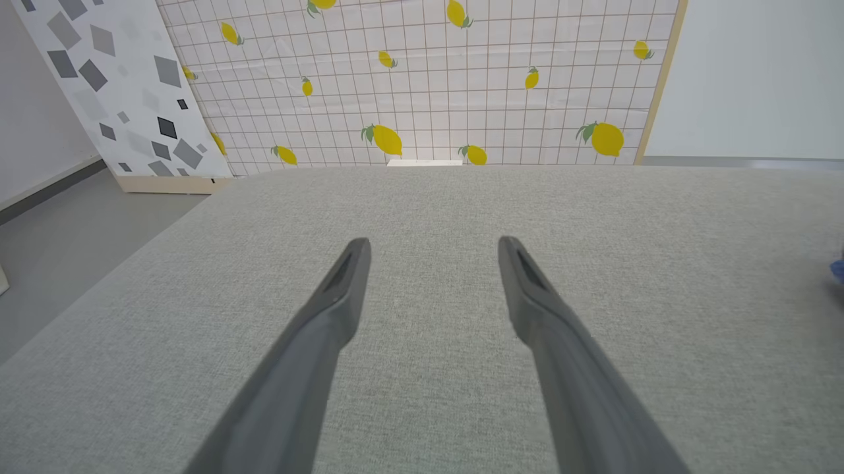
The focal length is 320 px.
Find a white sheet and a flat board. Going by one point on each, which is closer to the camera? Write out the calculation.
White sheet: pixel (124, 92), depth: about 99.5 cm
Flat board: pixel (422, 79), depth: about 82.6 cm
Depths: 82.6 < 99.5
Closer to the camera: flat board
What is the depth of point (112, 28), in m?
0.874
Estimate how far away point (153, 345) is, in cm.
22.5
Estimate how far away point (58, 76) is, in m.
0.993
